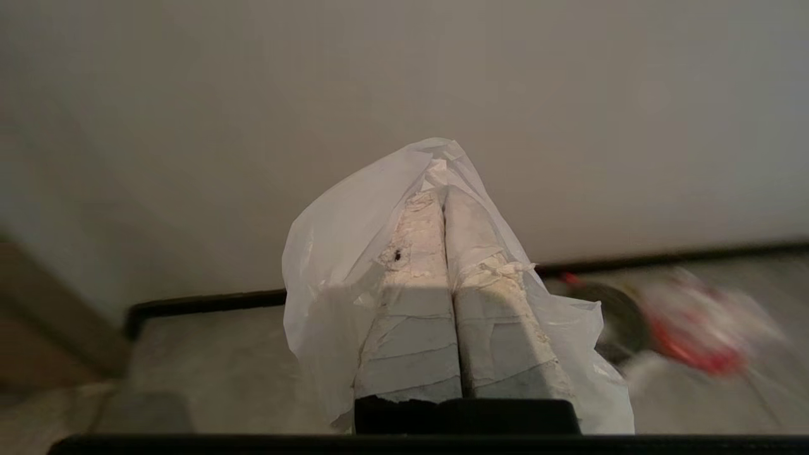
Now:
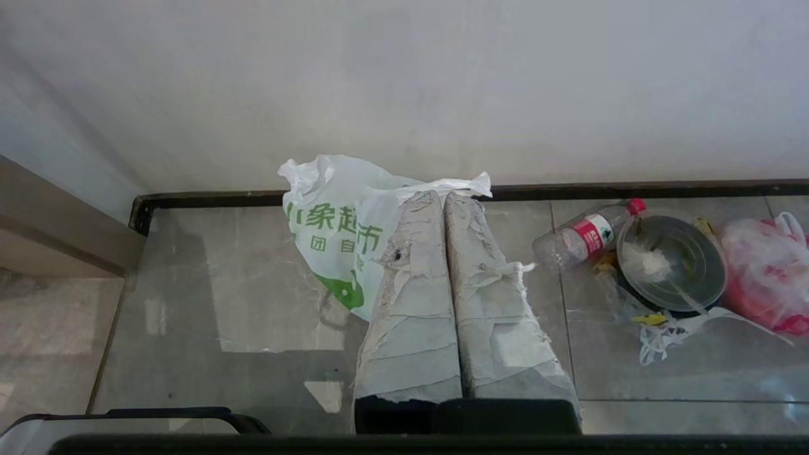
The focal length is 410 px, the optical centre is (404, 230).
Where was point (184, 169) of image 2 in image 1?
[180, 274]
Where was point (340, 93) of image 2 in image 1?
[315, 195]
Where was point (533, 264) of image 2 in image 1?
hidden
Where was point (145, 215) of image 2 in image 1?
[137, 323]
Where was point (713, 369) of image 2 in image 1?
[664, 414]
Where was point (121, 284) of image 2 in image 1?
[105, 389]
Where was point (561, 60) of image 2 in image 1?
[476, 161]
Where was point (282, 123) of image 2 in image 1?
[269, 224]
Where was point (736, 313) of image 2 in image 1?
[670, 360]
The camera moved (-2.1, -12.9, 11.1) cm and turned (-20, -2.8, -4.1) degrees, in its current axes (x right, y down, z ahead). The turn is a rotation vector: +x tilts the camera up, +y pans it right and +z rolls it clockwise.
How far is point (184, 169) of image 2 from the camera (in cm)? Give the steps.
Same point in image 1: (180, 274)
Lens distortion: small
Corrected for the turn = (180, 274) rotated by (20, 2.8, 4.1) degrees = (202, 114)
Disparity in y = 114 - 169 = -55 px
Pixels from centre = 114 - 230 = -116 px
Depth = (focal length × move down - pixels from centre × move ahead) / disparity = (410 × (-12.9) - (-116) × 11.1) / (-55) = (-5289 - (-1287.6)) / (-55) = -4001.4 / (-55) = 72.8 cm
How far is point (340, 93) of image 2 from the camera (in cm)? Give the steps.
Same point in image 1: (315, 195)
Lens distortion: small
Corrected for the turn = (315, 195) rotated by (20, 2.8, 4.1) degrees = (337, 35)
Disparity in y = 35 - 93 = -58 px
Pixels from centre = 35 - 230 = -195 px
Depth = (focal length × move down - pixels from centre × move ahead) / disparity = (410 × (-12.9) - (-195) × 11.1) / (-58) = (-5289 - (-2164.5)) / (-58) = -3124.5 / (-58) = 53.9 cm
